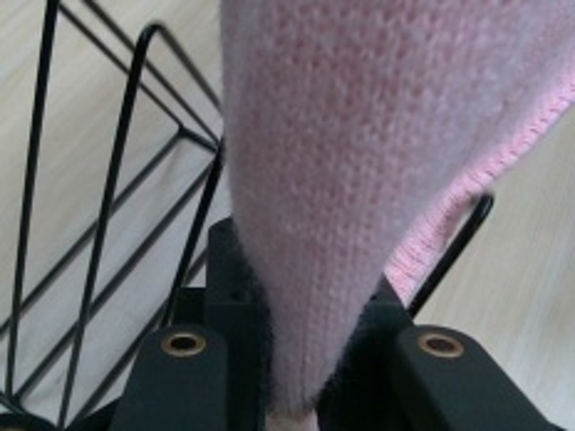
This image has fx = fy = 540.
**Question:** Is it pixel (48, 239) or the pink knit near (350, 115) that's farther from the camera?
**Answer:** pixel (48, 239)

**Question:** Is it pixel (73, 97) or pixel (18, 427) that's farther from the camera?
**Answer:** pixel (73, 97)

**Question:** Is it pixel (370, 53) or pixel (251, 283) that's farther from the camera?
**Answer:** pixel (251, 283)

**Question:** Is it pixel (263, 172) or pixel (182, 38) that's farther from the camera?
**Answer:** pixel (182, 38)

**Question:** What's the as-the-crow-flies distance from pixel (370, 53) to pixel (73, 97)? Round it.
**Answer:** 35 cm

